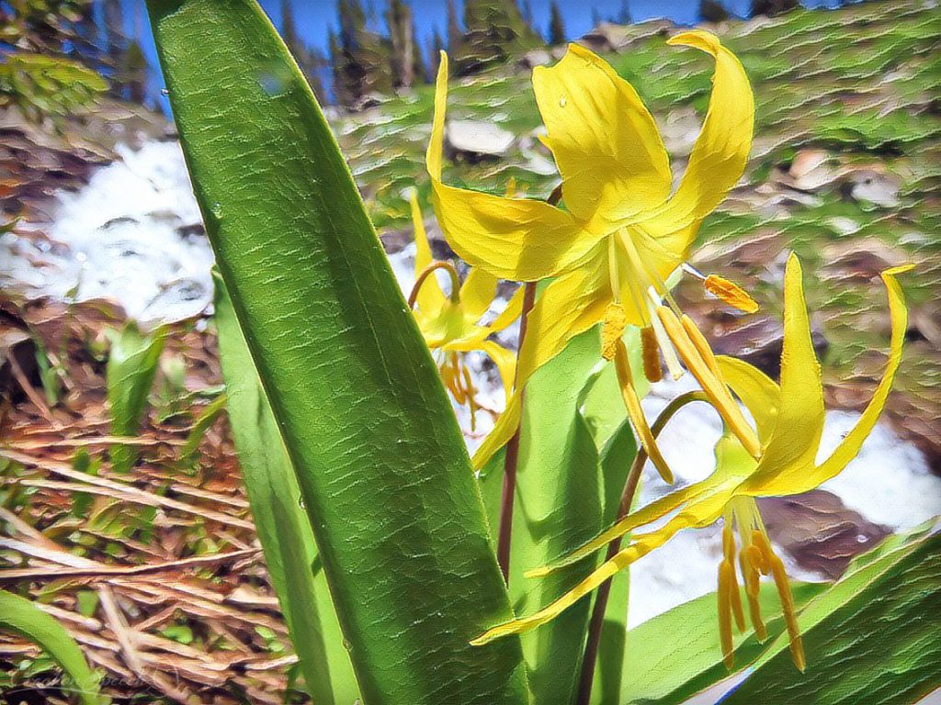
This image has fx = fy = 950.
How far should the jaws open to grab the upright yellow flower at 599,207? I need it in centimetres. 4.8 centimetres
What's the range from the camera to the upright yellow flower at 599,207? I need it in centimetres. About 13.7 centimetres.
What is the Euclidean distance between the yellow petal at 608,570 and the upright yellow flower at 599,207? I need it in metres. I get 0.051 metres.
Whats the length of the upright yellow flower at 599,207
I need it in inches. Somewhere around 2.7 inches.
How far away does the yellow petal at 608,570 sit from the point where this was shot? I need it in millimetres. The yellow petal at 608,570 sits about 132 millimetres away.
